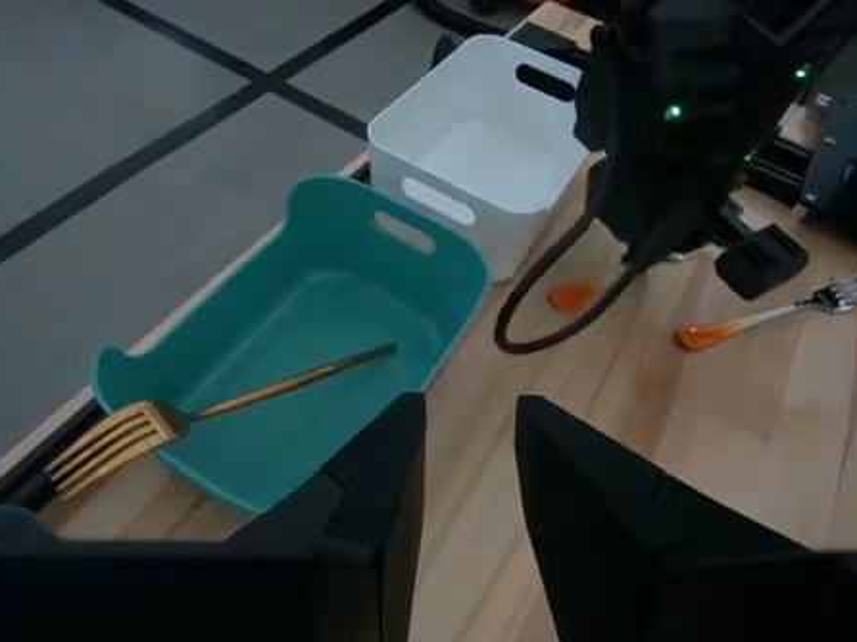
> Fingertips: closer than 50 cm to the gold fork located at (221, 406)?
yes
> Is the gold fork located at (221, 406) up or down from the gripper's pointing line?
down
